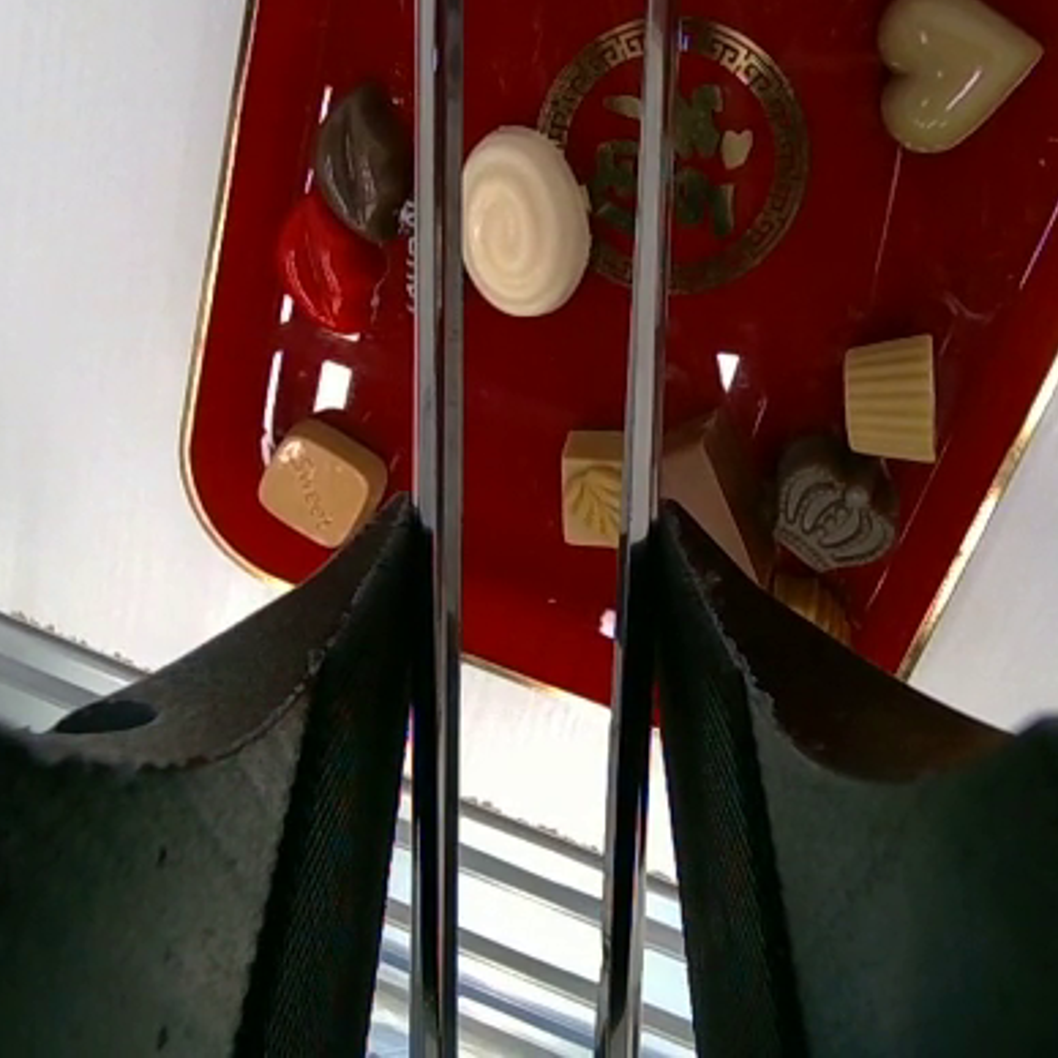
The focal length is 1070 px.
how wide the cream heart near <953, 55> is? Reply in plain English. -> roughly 26 millimeters
